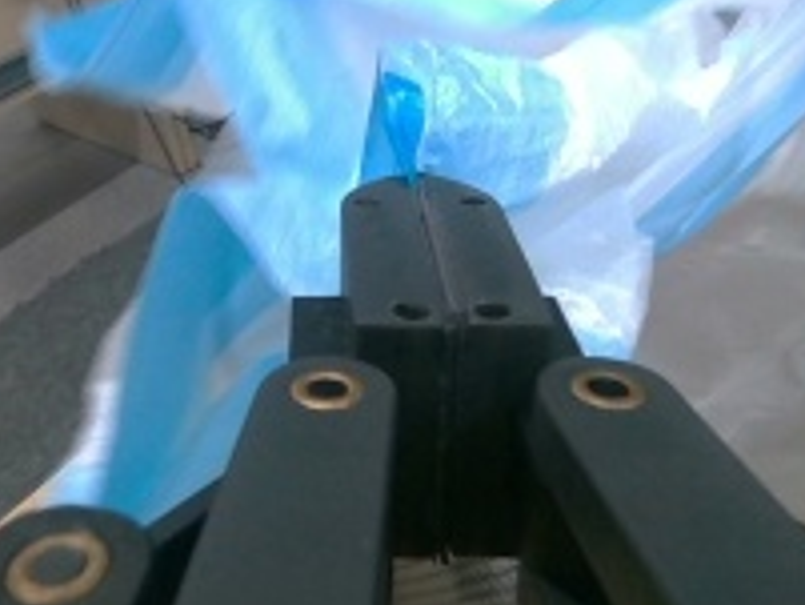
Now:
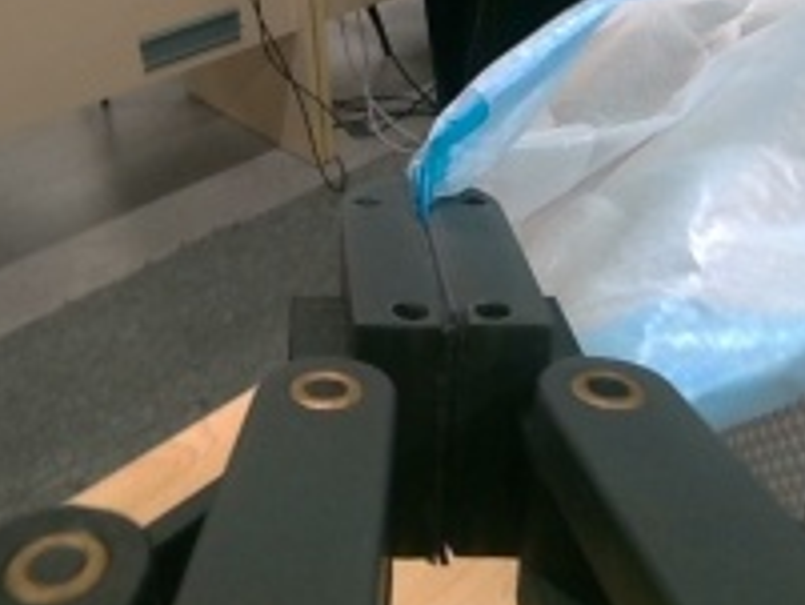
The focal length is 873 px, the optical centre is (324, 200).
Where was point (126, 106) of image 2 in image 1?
out of view
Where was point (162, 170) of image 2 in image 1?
[21, 205]
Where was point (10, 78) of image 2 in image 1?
out of view
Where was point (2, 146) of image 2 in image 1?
out of view
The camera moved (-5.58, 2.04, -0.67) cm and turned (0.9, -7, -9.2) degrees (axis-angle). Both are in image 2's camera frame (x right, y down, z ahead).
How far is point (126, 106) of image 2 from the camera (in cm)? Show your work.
Same point in image 1: out of view, so can't triangulate
Estimated depth ≈ 225.2 cm
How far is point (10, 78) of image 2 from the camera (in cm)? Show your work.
Same point in image 1: out of view, so can't triangulate
Estimated depth ≈ 143.1 cm
